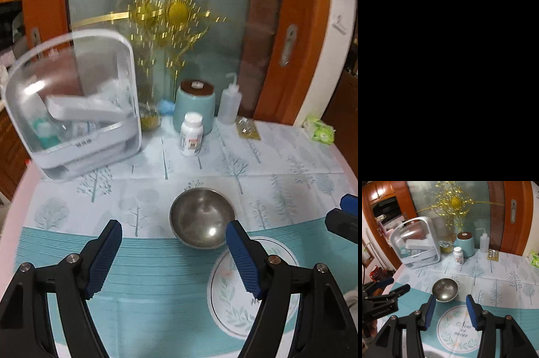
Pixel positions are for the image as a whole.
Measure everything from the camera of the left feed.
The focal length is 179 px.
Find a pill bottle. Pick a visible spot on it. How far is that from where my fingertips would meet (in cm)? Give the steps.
Where the fingertips would meet: at (171, 223), depth ≈ 13.1 cm
Pill bottle: at (192, 133), depth ≈ 38.2 cm
Forward = object depth − fingertip depth = 38.2 − 13.1 = 25.1 cm
Right of the fingertips ≈ 4.5 cm
Down from the fingertips ≈ -13.0 cm
Total distance = √(forward² + right² + down²) = √(25.1² + 4.5² + (-13.0)²) = 28.6 cm
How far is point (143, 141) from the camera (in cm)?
46.6
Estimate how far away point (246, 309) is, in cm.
22.4
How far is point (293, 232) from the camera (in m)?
0.311
